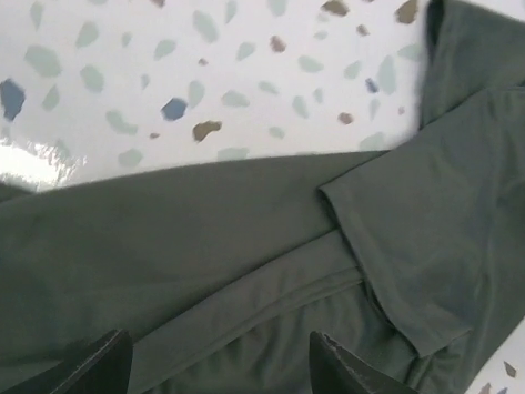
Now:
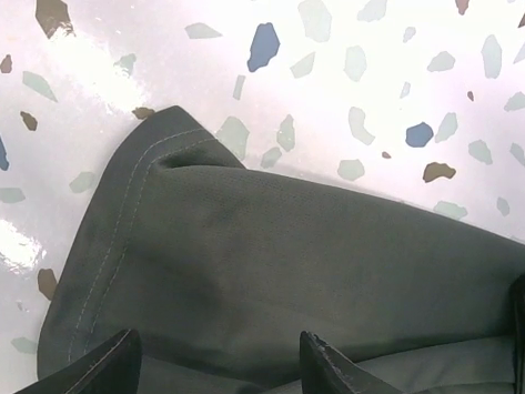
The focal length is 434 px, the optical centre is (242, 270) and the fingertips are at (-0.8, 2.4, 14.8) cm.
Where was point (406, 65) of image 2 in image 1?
[136, 62]
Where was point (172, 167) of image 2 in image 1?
out of view
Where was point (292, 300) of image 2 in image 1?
[125, 277]
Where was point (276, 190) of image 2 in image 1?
[62, 199]
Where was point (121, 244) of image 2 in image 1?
out of view
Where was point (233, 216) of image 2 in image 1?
[37, 232]
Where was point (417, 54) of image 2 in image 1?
[141, 51]
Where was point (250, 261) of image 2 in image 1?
[71, 261]
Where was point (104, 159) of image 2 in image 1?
out of view
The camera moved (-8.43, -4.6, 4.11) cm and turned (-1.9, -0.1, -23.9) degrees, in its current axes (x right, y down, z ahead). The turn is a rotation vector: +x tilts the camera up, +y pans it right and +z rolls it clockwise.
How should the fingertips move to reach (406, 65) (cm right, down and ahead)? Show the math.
In image 1: (136, 62)
Lens distortion: small
With the camera's turn undone = (136, 62) rotated by (1.9, 0.1, 23.9) degrees = (233, 19)
Disparity in x = 233 - 406 = -173 px
Pixels from centre = 233 - 242 = -9 px
Depth = (focal length * move right - pixels from centre * move ahead) / disparity = (434 * (-8.43) - (-9) * 4.11) / (-173) = (-3658.62 - (-36.99)) / (-173) = -3621.63 / (-173) = 20.9 cm
Right of the camera: about 8.0 cm
Down from the camera: about -10.0 cm
From the fingertips = (right, down, depth) - fingertips = (8.0, -10.0, 20.9) - (-0.8, 2.4, 14.8) = (8.8, -12.4, 6.1) cm
If I closed now, would that point be between the fingertips? no
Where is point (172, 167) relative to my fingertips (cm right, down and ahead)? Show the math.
In image 1: out of view, so can't triangulate
Depth by eye: about 17.2 cm
Right of the camera = (x - centre x) * depth / focal length = (172 - 242) * 17.2 / 434 = -2.8 cm
Down from the camera = (y - centre y) * depth / focal length = (167 - 270) * 17.2 / 434 = -4.1 cm
From the fingertips = (right, down, depth) - fingertips = (-2.8, -4.1, 17.2) - (-0.8, 2.4, 14.8) = (-2.0, -6.5, 2.4) cm
If I closed now, would that point be between the fingertips? no
